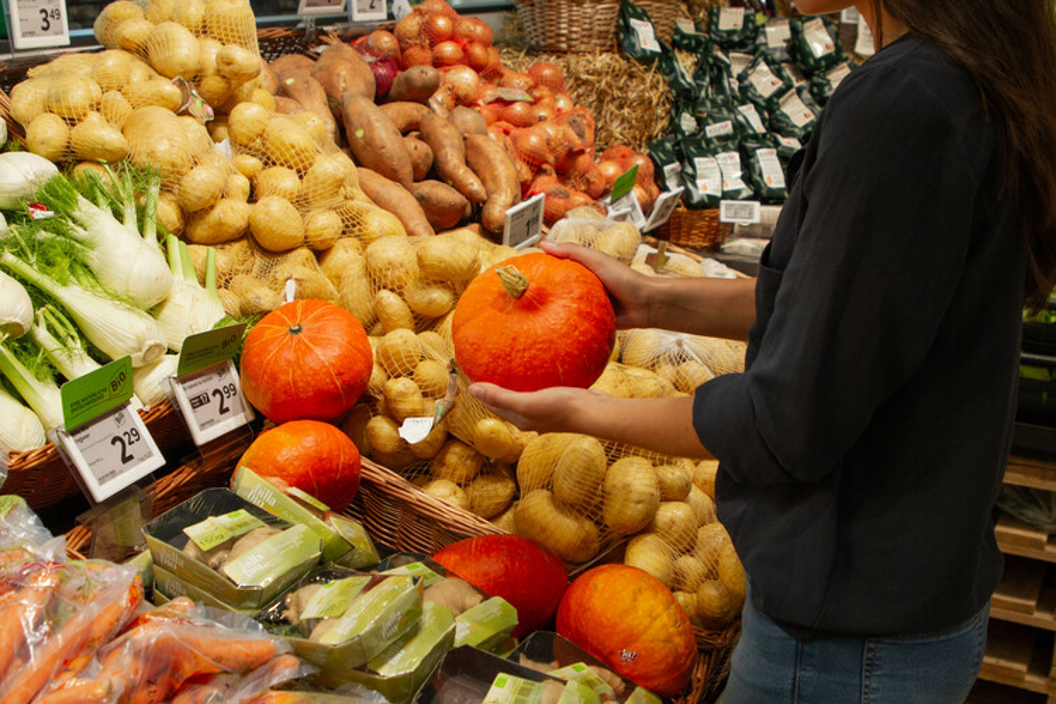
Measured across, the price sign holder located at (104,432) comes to 95 millimetres.
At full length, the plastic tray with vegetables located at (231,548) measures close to 150 millimetres.
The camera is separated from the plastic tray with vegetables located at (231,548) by 952 millimetres.
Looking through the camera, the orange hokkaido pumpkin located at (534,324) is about 1076 millimetres away.
